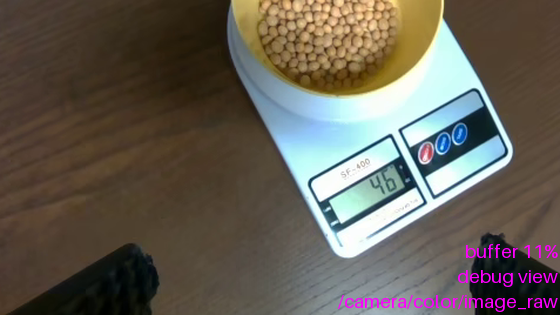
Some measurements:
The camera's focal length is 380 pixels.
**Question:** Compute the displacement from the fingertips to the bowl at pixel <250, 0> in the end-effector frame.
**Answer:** left by 3.8 centimeters, up by 4.1 centimeters, forward by 16.9 centimeters

